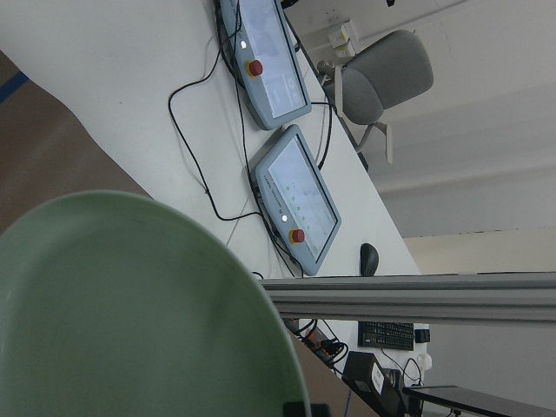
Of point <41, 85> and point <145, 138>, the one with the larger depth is point <145, 138>.
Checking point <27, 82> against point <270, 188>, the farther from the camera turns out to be point <270, 188>.
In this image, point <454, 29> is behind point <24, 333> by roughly 75.5 in.
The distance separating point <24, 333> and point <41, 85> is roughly 16.1 in.
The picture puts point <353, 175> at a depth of 48.2 in.
